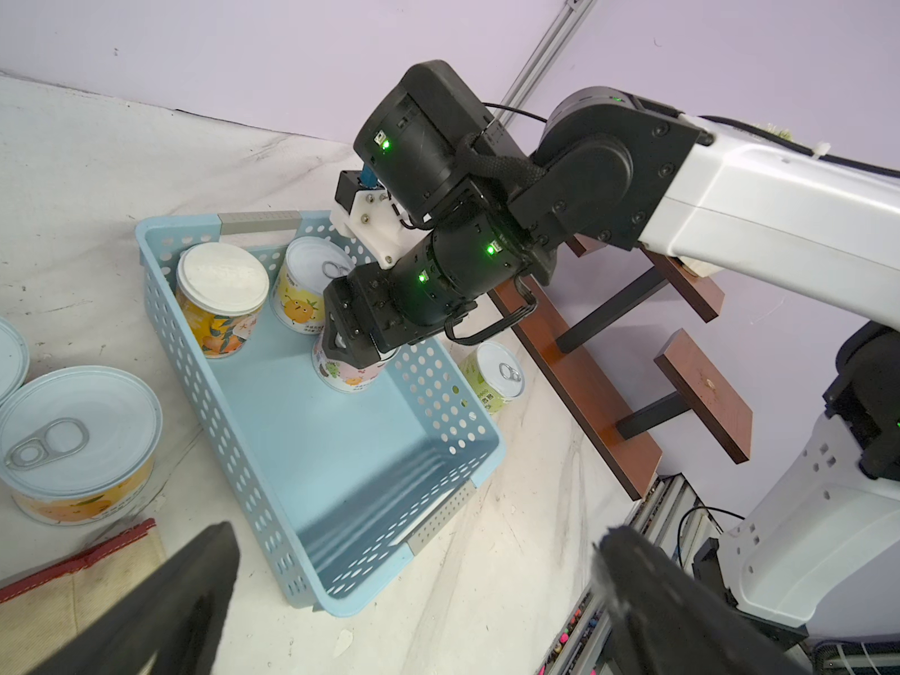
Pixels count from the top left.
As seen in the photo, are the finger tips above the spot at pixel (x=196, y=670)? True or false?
True.
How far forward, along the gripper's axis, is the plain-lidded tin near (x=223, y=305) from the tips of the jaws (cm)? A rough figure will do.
Roughly 21 cm.
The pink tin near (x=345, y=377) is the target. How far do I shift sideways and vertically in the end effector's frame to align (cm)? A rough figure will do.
In the gripper's frame, pointing the fingers straight at the pink tin near (x=345, y=377) calls for a shift of 8 cm left and 11 cm down.
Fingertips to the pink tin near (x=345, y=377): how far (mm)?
282 mm in a straight line.
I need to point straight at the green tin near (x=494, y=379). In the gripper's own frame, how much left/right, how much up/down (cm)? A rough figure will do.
In the gripper's frame, pointing the fingers straight at the green tin near (x=494, y=379) calls for a shift of 8 cm right and 16 cm down.
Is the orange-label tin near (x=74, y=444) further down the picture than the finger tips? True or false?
False.
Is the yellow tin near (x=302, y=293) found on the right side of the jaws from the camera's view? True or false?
false
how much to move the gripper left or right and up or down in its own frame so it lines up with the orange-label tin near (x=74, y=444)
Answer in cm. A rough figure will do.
Go 20 cm left and 6 cm down.
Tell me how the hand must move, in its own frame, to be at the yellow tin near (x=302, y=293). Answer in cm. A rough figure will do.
You'd move 12 cm left, 4 cm down and 28 cm forward.
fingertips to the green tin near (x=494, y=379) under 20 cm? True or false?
false
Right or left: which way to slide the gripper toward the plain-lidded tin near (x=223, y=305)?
Looks like left.
